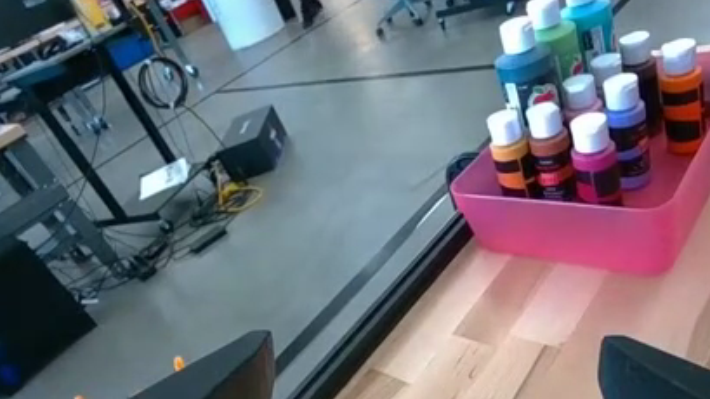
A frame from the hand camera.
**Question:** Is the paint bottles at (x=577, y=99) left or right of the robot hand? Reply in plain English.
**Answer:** Right!

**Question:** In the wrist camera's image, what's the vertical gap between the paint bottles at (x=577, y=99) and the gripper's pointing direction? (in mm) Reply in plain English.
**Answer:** Moving 18 millimetres up aligns it.

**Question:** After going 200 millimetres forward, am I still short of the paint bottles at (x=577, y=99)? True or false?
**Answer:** True

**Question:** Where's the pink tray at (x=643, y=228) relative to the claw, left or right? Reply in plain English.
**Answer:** My answer: right.

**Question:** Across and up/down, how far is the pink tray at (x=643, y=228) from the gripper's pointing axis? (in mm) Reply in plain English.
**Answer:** It's 166 millimetres right and 57 millimetres down.

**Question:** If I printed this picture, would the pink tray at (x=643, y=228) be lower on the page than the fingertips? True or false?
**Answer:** False.

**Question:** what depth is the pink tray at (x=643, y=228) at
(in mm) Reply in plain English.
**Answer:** About 387 millimetres.

